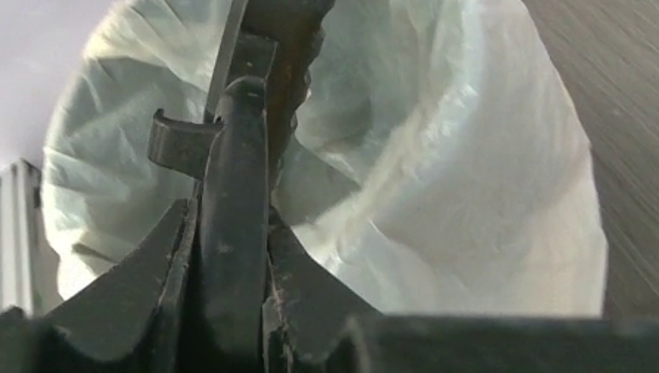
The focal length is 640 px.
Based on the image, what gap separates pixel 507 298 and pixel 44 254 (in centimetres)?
57.6

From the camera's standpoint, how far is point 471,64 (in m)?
0.229

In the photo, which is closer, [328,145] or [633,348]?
[633,348]

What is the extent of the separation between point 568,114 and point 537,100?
2.6 cm

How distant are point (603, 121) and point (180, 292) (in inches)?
17.85

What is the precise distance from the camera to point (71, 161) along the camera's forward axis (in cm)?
32.4

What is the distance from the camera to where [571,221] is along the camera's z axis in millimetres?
278

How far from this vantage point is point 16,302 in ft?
2.169

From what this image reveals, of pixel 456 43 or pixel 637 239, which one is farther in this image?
pixel 637 239

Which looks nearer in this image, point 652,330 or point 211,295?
point 652,330

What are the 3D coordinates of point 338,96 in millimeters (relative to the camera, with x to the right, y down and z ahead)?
(4, -57, 404)

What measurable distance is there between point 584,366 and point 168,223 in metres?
0.099

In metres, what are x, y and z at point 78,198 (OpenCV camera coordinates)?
(-0.125, 0.006, 0.305)

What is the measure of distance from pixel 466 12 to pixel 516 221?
0.262 ft

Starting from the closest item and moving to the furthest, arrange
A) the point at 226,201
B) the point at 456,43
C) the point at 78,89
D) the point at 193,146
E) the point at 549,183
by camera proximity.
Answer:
the point at 226,201
the point at 193,146
the point at 456,43
the point at 549,183
the point at 78,89

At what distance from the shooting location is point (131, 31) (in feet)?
1.139

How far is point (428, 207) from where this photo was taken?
0.220 m

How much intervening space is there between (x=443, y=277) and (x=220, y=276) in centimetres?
14.3

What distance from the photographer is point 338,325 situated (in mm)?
80

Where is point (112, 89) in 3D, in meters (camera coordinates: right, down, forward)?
(-0.124, -0.056, 0.349)

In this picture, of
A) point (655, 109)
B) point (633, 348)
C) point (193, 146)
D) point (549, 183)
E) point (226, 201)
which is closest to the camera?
point (633, 348)

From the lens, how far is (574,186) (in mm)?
276

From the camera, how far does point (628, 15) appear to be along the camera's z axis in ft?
1.693
